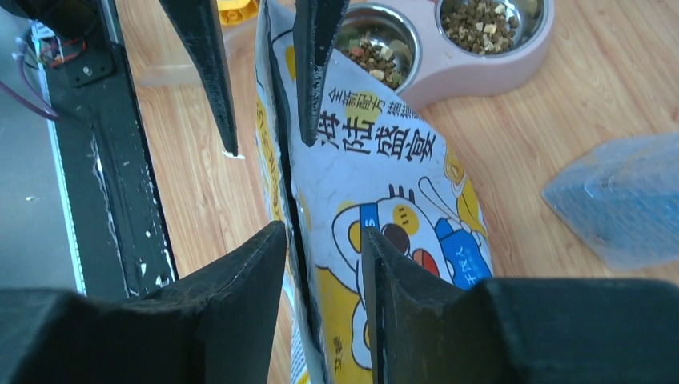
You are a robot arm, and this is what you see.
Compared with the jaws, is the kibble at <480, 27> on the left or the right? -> Easy: right.
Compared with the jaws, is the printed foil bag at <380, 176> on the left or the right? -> Easy: right.
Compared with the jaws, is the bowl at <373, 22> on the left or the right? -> Easy: right.
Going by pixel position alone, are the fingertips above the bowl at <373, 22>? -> No.
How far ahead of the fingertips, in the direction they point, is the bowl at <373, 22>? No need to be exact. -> Around 35 cm to go.
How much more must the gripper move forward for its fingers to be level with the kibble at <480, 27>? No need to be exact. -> Looks like 33 cm.
